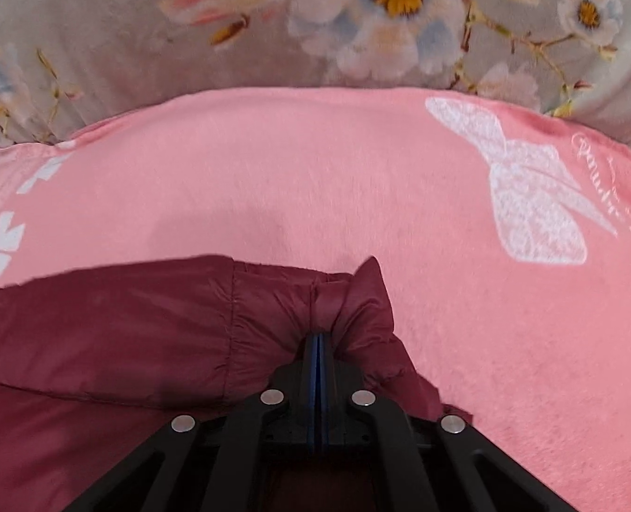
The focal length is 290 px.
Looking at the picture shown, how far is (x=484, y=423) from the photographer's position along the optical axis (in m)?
0.104

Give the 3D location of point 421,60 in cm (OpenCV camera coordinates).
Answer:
(13.5, -25.3, 28.9)

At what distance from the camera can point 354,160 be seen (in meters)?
0.215

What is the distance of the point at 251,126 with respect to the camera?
0.800 feet

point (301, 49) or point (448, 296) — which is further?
point (301, 49)

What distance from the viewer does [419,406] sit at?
0.096m

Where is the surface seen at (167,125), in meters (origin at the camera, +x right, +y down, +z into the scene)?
(-0.156, -0.139, 0.255)

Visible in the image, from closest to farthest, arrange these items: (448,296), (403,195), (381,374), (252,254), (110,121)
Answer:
1. (381,374)
2. (448,296)
3. (252,254)
4. (403,195)
5. (110,121)

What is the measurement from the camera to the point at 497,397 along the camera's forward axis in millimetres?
111

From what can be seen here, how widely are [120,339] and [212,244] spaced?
8.4cm

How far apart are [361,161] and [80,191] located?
0.285m

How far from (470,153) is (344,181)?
0.151m

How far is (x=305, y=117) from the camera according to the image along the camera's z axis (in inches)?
10.04

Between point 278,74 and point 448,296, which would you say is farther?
point 278,74

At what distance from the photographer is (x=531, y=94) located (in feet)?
0.953

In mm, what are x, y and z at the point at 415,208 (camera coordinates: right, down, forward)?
(68, -33, 189)

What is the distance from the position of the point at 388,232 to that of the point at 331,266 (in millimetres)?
44

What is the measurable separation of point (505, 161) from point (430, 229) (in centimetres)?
16.6

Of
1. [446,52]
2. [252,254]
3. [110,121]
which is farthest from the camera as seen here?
[110,121]

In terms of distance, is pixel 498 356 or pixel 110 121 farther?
pixel 110 121

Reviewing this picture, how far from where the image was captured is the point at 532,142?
291 millimetres

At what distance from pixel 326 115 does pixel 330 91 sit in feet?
0.308

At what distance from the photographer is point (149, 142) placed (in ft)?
0.797
